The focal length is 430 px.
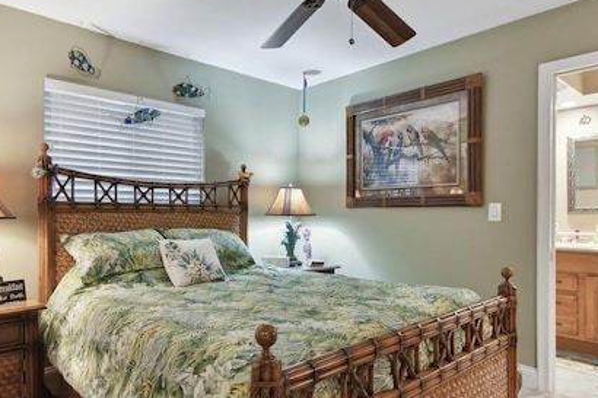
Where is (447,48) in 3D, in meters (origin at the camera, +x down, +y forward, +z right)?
(-1.24, 3.75, 1.22)

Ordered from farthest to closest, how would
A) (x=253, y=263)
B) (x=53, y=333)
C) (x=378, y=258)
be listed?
(x=378, y=258)
(x=253, y=263)
(x=53, y=333)

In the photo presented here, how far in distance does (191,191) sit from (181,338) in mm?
2419

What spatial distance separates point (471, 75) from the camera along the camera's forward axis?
358 centimetres

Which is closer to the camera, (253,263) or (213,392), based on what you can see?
(213,392)

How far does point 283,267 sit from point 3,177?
2.43m

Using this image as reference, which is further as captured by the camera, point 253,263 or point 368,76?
point 368,76

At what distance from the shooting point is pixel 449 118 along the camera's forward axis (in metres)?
3.70

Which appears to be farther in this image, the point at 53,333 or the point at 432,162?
the point at 432,162

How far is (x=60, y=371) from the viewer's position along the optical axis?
226 cm

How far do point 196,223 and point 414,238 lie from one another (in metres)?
1.94

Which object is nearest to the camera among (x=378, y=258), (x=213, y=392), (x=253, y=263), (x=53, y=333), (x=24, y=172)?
(x=213, y=392)

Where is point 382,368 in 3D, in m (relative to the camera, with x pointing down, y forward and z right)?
(0.63, 1.60, 0.31)

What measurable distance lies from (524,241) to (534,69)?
1.24m

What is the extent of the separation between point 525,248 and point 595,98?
7.05 ft

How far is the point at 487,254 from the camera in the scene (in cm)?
345

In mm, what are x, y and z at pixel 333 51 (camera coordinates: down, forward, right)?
(-1268, 3820, 282)

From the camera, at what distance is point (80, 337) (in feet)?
6.94

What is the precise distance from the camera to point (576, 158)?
468cm

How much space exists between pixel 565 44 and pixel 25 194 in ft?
12.8

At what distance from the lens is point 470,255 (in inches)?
140

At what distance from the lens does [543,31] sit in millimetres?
3266

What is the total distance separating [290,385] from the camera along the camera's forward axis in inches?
46.3
